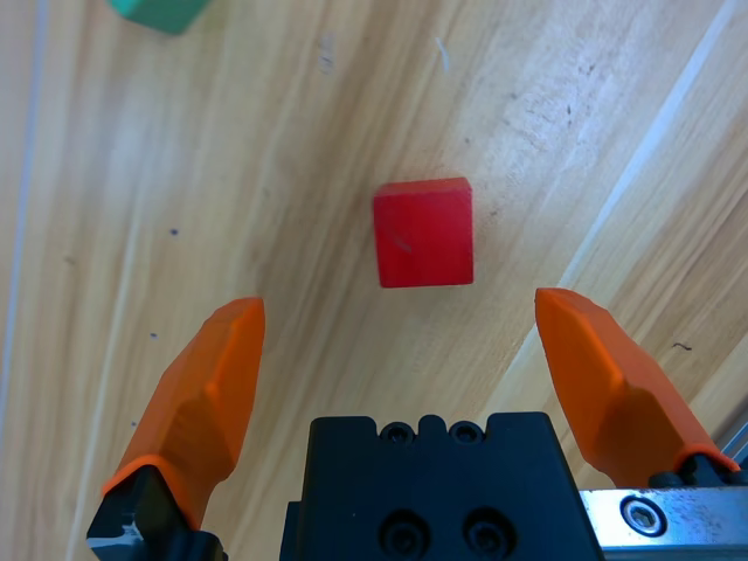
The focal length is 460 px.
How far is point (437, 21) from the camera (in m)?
0.20
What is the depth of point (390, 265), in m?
0.19
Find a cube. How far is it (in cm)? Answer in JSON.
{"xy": [423, 234], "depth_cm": 18.6}
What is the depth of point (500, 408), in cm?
25.4
